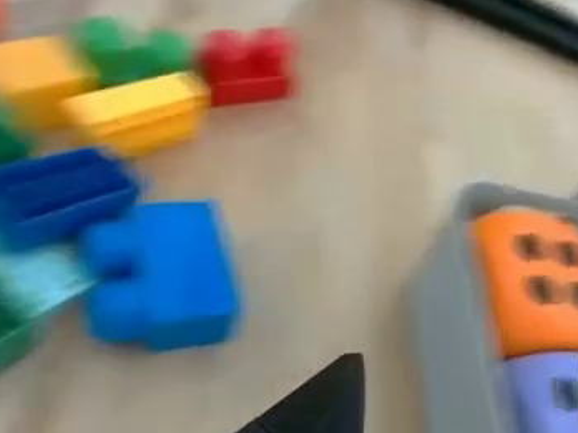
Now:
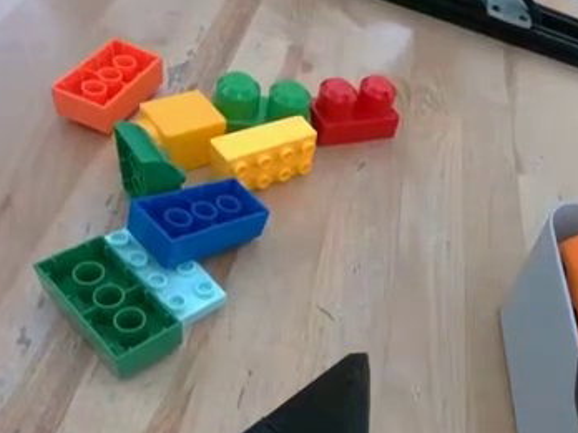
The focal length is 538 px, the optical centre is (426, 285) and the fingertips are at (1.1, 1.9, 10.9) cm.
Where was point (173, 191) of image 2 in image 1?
[18, 162]
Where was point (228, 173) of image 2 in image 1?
[88, 139]
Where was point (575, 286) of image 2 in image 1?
[484, 269]
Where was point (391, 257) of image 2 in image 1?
[289, 234]
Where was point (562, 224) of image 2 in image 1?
[470, 202]
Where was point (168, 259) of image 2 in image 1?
[19, 243]
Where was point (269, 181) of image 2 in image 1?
[143, 148]
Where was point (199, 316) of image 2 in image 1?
[59, 310]
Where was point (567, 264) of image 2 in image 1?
[475, 246]
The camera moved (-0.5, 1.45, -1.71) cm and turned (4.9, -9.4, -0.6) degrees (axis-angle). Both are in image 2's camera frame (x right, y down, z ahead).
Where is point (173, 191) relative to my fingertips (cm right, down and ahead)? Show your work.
Same point in image 1: (18, 162)
Lens distortion: small, but the parallax is too slight for a reliable depth
Depth by eye: about 29.3 cm
Right of the camera = (x - centre x) * depth / focal length = (173 - 426) * 29.3 / 538 = -13.8 cm
Down from the camera = (y - centre y) * depth / focal length = (191 - 285) * 29.3 / 538 = -5.1 cm
From the fingertips = (right, down, depth) - fingertips = (-13.8, -5.1, 29.3) - (1.1, 1.9, 10.9) = (-14.9, -7.0, 18.4) cm
Between the fingers? no
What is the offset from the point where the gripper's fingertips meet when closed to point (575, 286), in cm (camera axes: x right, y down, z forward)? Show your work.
Same point in image 1: (484, 269)
Lens distortion: small
Without the rotation = (484, 269) rotated by (-4.9, 9.4, 0.6) degrees = (576, 316)
Disparity in y = 316 - 286 = 30 px
Pixels from centre = 316 - 285 = 31 px
Depth = (focal length * move down - pixels from centre * move ahead) / disparity = (538 * 1.45 - 31 * (-1.71)) / 30 = (780.1 - (-53.01)) / 30 = 833.11 / 30 = 27.8 cm
Right of the camera = (x - centre x) * depth / focal length = (575 - 426) * 27.8 / 538 = 7.7 cm
Down from the camera = (y - centre y) * depth / focal length = (286 - 285) * 27.8 / 538 = 0.1 cm
From the fingertips = (right, down, depth) - fingertips = (7.7, 0.1, 27.8) - (1.1, 1.9, 10.9) = (6.6, -1.8, 16.9) cm
Between the fingers? no
